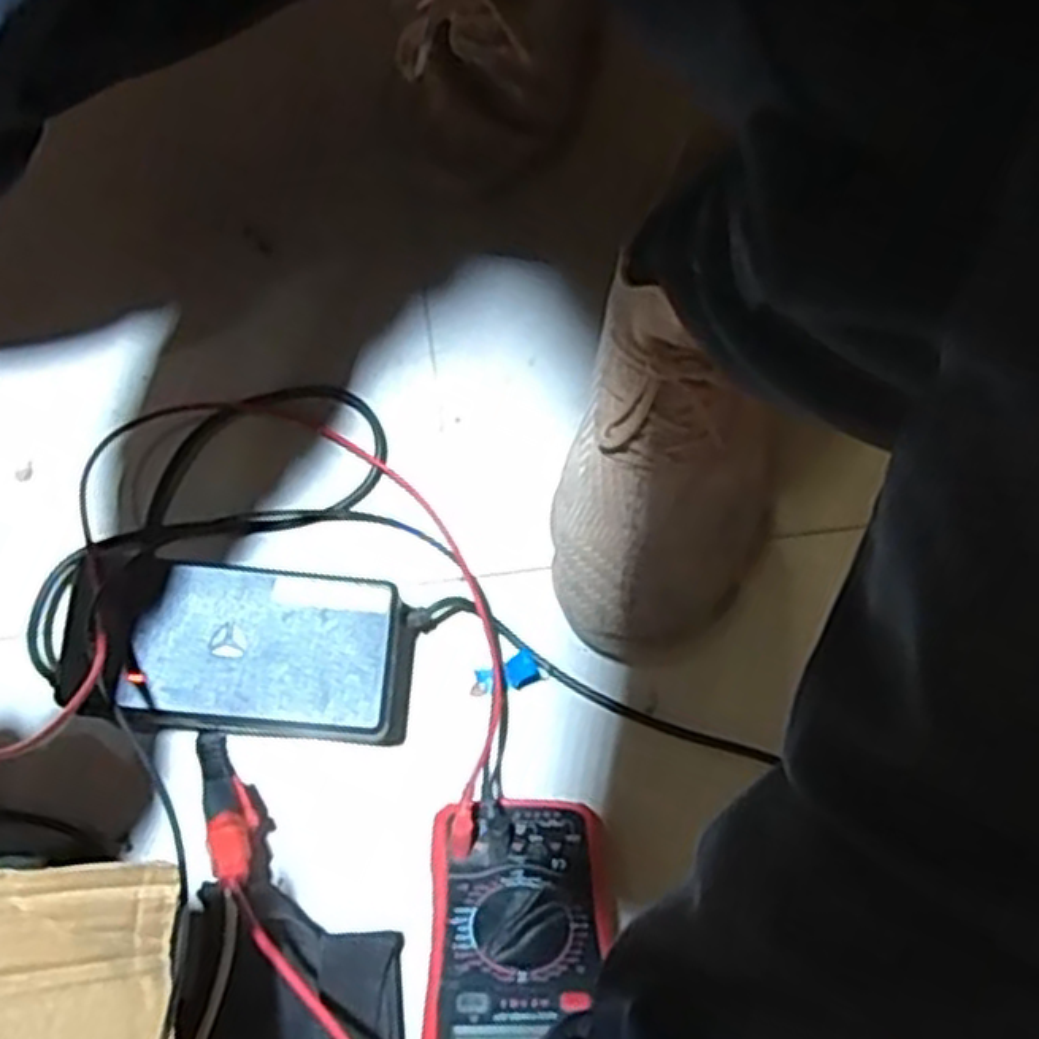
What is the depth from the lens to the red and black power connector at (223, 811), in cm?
55.0
